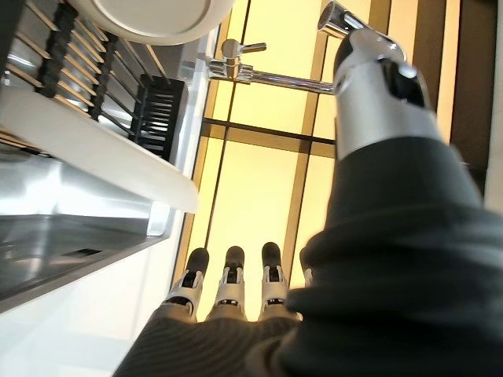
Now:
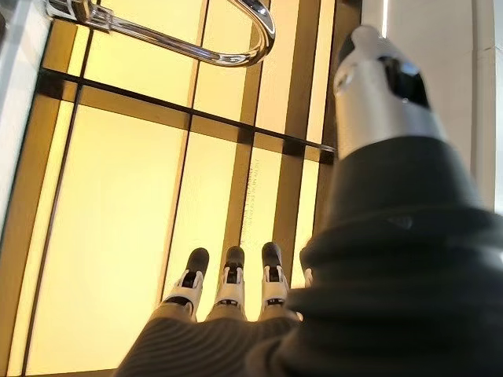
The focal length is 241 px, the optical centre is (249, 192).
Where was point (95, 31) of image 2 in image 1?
[238, 85]
